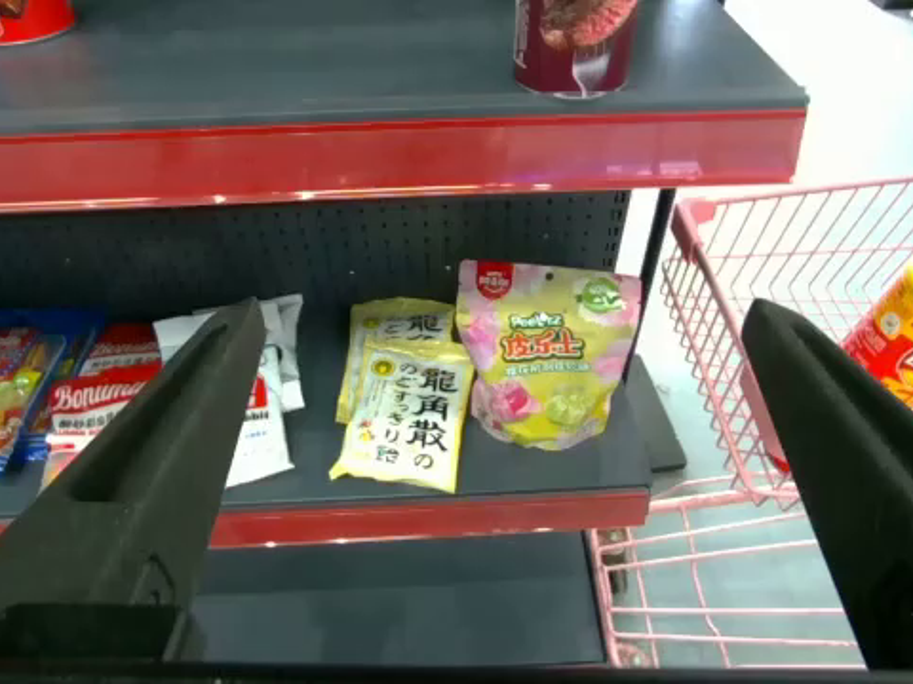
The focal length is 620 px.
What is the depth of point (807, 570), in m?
1.10
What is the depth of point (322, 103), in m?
0.35
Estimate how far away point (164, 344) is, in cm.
72.6
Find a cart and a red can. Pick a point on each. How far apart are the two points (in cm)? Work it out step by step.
Cart: at (761, 614), depth ≈ 104.1 cm
Red can: at (575, 35), depth ≈ 32.2 cm
Gap in the image plane ≈ 76.6 cm
Depth gap = 104.1 - 32.2 = 71.9 cm
Total distance = √(gap in the image plane² + depth gap²) = √(76.6² + 71.9²) = 105.1 cm
